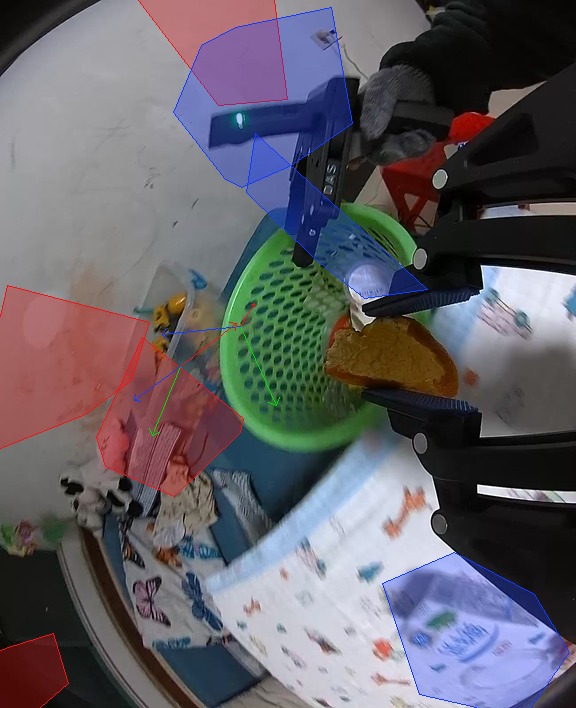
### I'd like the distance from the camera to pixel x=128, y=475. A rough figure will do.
roughly 84 centimetres

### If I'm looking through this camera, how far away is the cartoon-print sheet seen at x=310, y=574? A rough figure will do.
roughly 22 centimetres

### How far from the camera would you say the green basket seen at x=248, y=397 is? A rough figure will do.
roughly 32 centimetres

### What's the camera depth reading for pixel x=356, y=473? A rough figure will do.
roughly 22 centimetres

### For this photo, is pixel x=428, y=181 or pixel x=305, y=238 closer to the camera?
pixel x=305, y=238

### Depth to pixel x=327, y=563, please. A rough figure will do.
roughly 21 centimetres

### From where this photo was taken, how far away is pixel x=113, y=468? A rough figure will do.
roughly 81 centimetres

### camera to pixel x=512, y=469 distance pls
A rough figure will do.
roughly 4 centimetres

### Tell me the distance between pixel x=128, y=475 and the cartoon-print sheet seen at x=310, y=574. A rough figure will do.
roughly 96 centimetres

